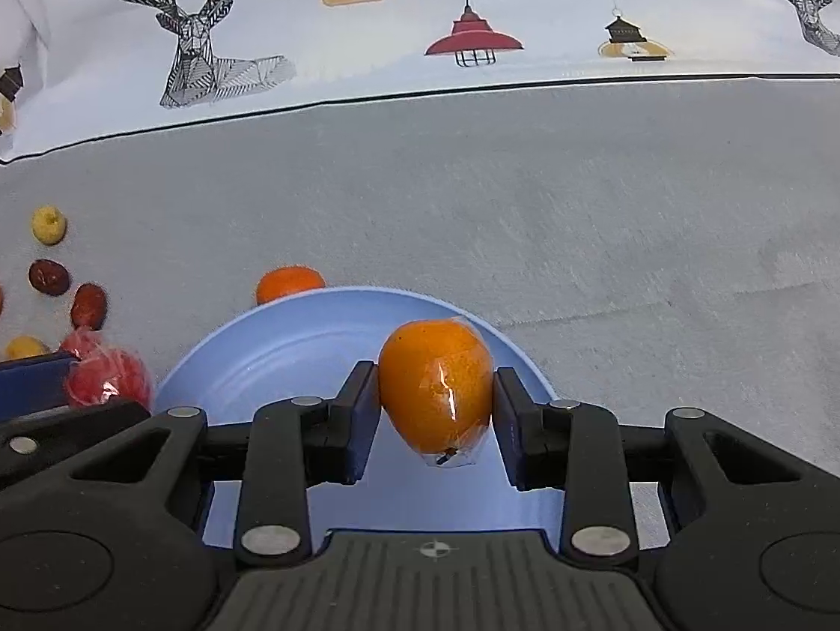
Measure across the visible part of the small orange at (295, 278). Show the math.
Physical size ≈ 3.5 cm
Opposite edges: (256, 289), (318, 272)
Size in pixels = √((318 − 256)² + (289 − 272)²) = 64 px
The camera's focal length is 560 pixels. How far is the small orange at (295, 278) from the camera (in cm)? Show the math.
Depth = focal length × physical size / size in pixels = 560 × 3.5 / 64 = 30.6 cm
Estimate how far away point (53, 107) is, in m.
0.46
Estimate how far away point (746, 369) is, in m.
0.26
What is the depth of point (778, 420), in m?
0.23
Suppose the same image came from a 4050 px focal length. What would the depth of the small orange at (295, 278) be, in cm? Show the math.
Depth = focal length × physical size / size in pixels = 4050 × 3.5 / 64 = 221.5 cm
